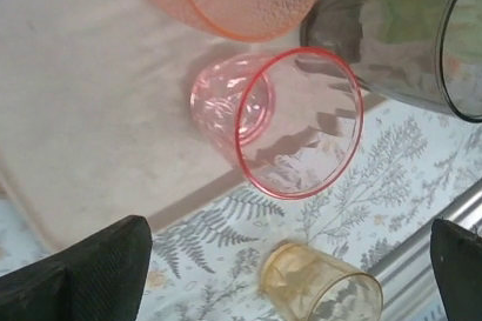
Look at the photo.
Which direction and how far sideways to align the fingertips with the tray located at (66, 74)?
It comes to 12.8cm left.
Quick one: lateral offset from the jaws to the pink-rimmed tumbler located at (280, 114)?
Probably 0.7cm left.
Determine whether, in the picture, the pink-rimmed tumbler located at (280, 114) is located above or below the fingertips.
The pink-rimmed tumbler located at (280, 114) appears above the fingertips in the picture.
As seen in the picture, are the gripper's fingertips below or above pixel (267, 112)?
The gripper's fingertips appear below pixel (267, 112) in the picture.
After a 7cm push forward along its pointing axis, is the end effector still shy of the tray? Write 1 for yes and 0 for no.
1
